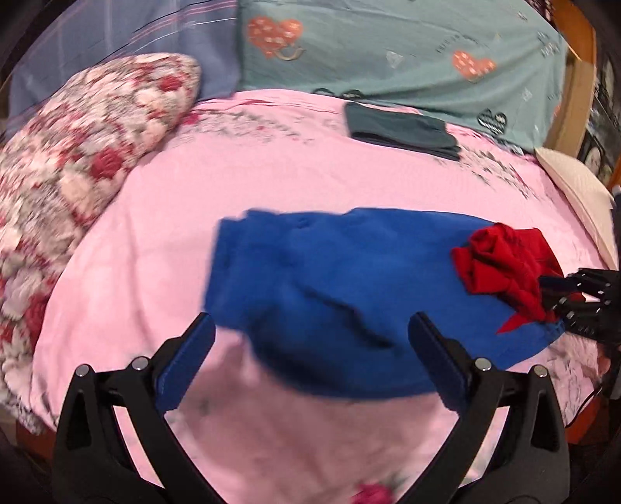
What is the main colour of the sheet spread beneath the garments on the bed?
The sheet is mainly pink.

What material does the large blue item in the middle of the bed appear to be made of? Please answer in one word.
Fabric

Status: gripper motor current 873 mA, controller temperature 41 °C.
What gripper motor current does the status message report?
The reported gripper motor current is 873 mA.

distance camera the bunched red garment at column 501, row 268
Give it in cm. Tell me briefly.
Approximately 18.3 centimeters.

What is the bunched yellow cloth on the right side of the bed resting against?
The bunched cloth is red, not yellow.

